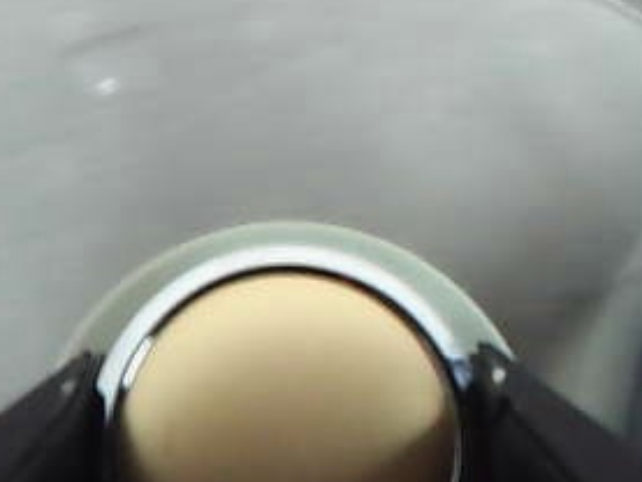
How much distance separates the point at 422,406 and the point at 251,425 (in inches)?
0.74

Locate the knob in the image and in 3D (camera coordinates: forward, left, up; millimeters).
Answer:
(286,443), at (115, 4, -22)

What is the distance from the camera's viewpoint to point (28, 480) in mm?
102

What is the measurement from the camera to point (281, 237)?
12.4 centimetres

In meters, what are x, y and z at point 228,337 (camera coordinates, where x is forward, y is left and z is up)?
(0.117, 0.010, -0.011)

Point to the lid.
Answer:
[223, 77]

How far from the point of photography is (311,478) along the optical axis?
114 millimetres

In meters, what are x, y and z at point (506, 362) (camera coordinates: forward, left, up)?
(0.126, -0.022, -0.014)

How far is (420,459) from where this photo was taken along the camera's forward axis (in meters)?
0.116

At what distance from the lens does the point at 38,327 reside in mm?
400

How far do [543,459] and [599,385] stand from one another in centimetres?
16.6

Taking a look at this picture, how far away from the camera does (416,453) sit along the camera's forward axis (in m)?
0.116

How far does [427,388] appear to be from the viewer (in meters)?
0.117

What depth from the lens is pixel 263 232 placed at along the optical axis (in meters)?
0.125
